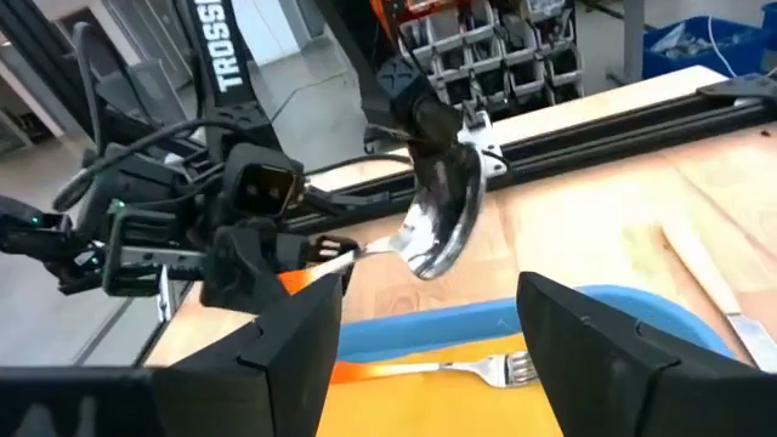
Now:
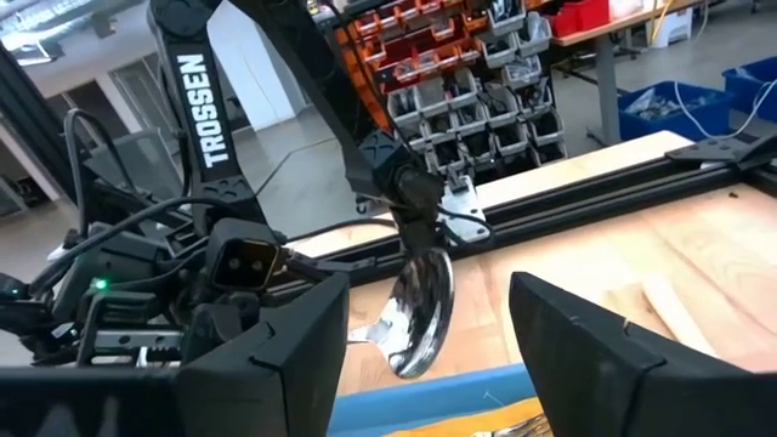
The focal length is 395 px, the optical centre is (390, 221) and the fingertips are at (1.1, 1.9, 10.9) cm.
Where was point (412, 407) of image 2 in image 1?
[427, 332]
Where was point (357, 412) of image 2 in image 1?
[373, 336]
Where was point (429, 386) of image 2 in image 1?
[443, 313]
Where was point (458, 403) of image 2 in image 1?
[472, 329]
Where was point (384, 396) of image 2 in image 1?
[399, 322]
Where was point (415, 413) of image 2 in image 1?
[431, 337]
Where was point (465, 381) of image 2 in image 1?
[478, 310]
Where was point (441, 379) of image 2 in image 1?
[455, 307]
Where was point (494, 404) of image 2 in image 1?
[508, 331]
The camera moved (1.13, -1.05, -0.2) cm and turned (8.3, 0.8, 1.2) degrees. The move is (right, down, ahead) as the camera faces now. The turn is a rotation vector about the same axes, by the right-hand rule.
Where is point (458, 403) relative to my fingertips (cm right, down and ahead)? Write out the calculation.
Same point in image 1: (472, 329)
Lens distortion: small
Corrected for the turn = (472, 329) rotated by (-8.3, -0.8, -1.2) degrees = (473, 391)
Parallax in x = 473 - 458 = 15 px
Pixels from centre = 473 - 390 = 83 px
Depth = (focal length * move right - pixels from centre * move ahead) / parallax = (395 * 1.13 - 83 * (-0.2)) / 15 = (446.35 - (-16.6)) / 15 = 462.95 / 15 = 30.9 cm
Right of the camera ~ 5.3 cm
Down from the camera ~ 14.4 cm
Offset = (right, down, depth) - fingertips = (5.3, 14.4, 30.9) - (1.1, 1.9, 10.9) = (4.2, 12.5, 20.0) cm
Would closing now pinch that exact spot? no
